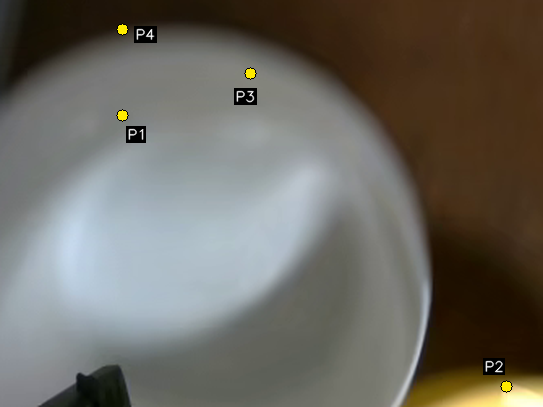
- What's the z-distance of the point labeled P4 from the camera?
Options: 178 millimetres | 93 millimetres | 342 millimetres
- 178 millimetres
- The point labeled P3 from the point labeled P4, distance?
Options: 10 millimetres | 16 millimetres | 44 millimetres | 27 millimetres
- 44 millimetres
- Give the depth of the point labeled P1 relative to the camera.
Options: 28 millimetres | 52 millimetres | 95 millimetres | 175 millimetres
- 175 millimetres
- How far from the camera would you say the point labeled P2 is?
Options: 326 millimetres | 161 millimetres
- 161 millimetres
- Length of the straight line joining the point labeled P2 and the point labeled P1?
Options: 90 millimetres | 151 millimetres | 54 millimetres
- 151 millimetres
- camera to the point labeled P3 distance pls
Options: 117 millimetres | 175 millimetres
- 175 millimetres
